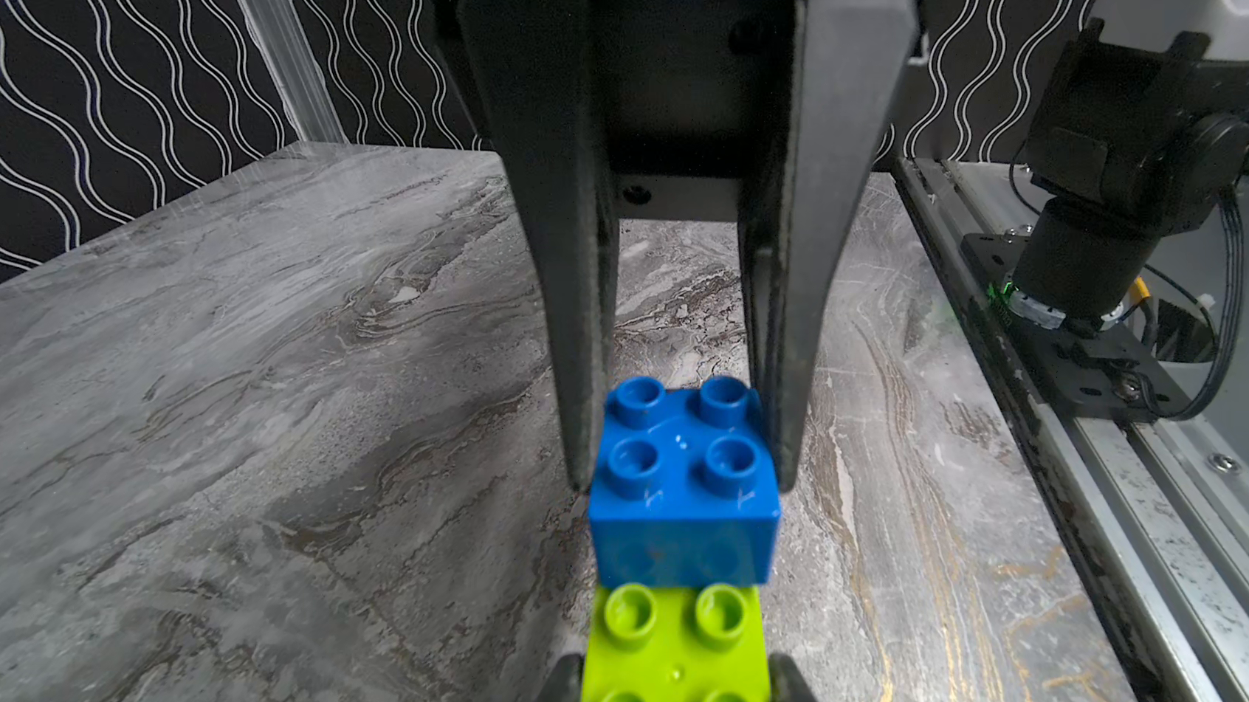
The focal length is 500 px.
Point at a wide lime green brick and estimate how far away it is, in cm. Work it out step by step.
Location: (678, 666)
Edge pixels: (584, 670), (767, 672)
Size in pixels = sqrt((767 - 584)**2 + (672 - 670)**2) = 183 px
True size ~ 3.0 cm
Distance = focal length * true size / size in pixels = 500 * 3.0 / 183 = 8.2 cm
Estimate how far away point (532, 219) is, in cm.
8.8
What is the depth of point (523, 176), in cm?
8.5
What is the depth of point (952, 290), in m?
0.387
